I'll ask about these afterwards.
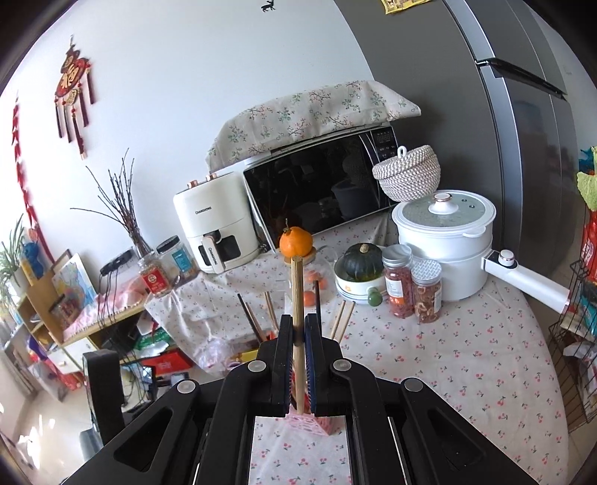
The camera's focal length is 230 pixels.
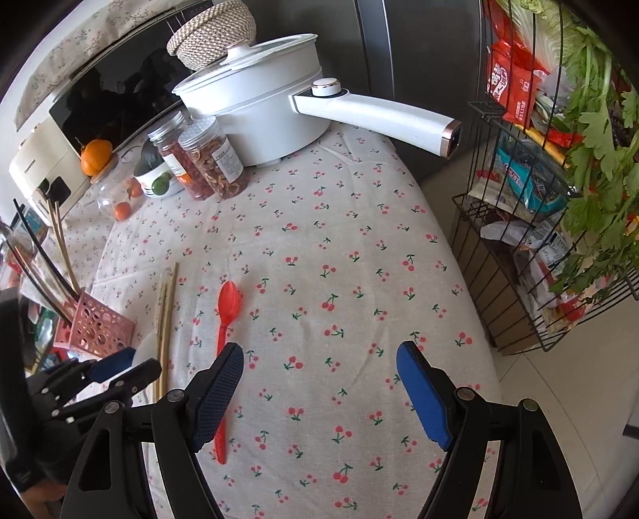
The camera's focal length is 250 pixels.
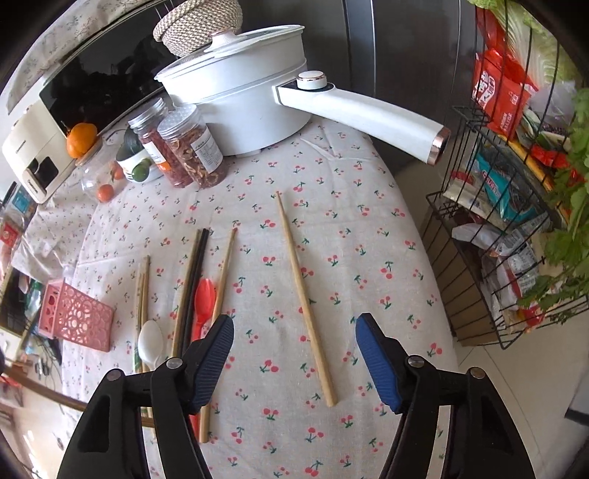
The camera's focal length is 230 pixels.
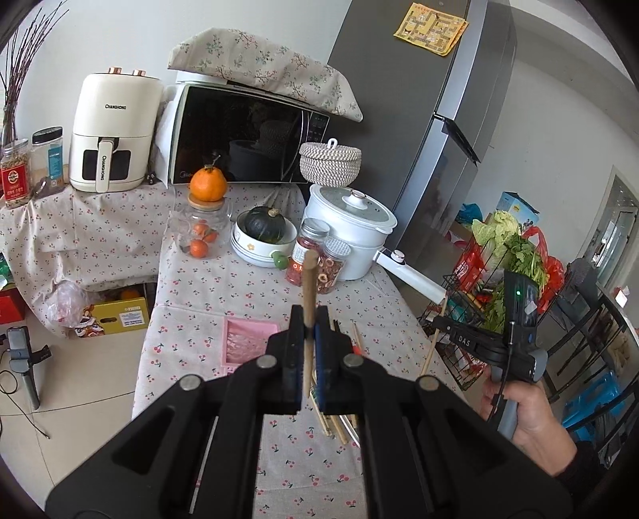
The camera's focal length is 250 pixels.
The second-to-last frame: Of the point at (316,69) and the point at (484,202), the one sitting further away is the point at (316,69).
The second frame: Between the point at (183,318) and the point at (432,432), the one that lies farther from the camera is the point at (183,318).
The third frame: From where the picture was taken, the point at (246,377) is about 184 millimetres away.
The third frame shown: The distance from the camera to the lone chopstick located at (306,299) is 206 millimetres.
